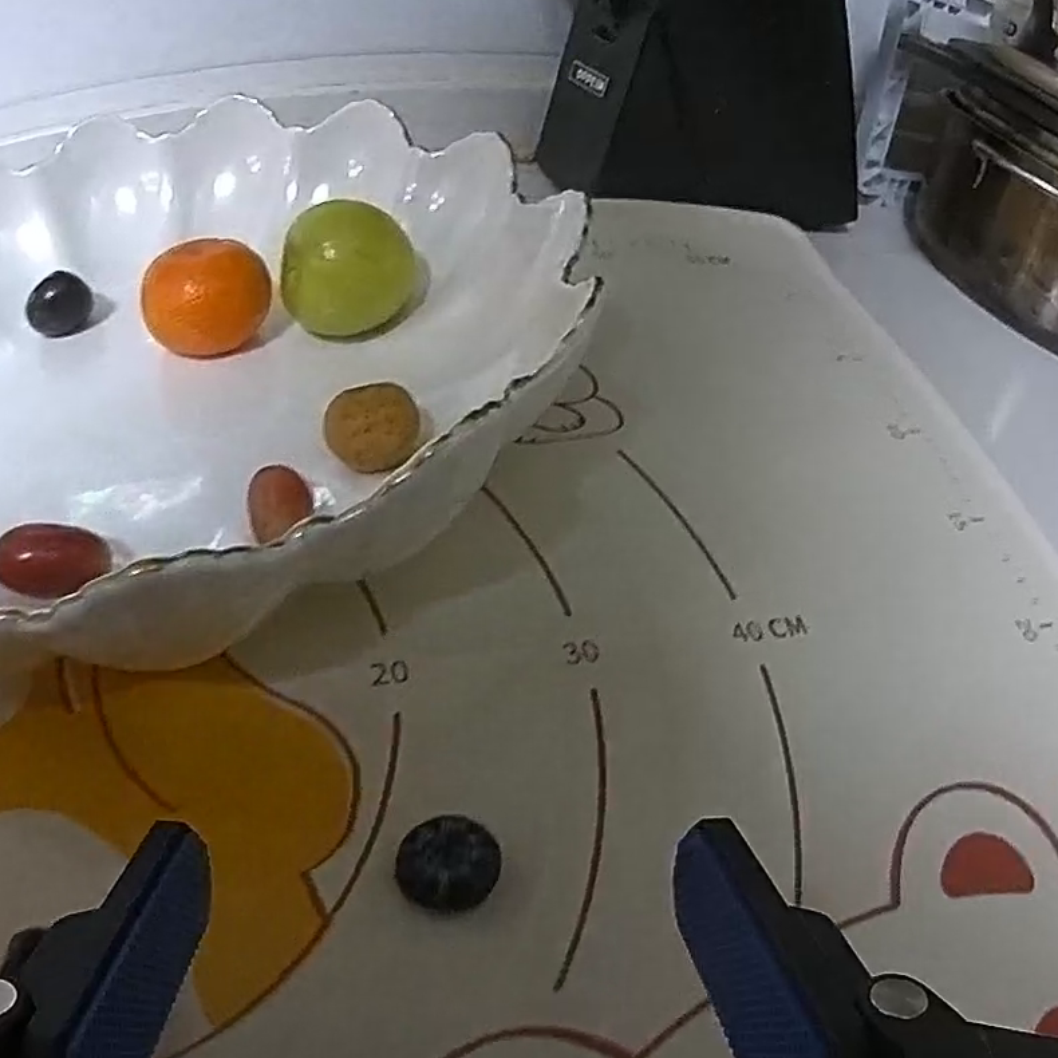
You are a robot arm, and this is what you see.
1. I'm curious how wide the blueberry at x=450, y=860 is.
Just about 2.2 cm.
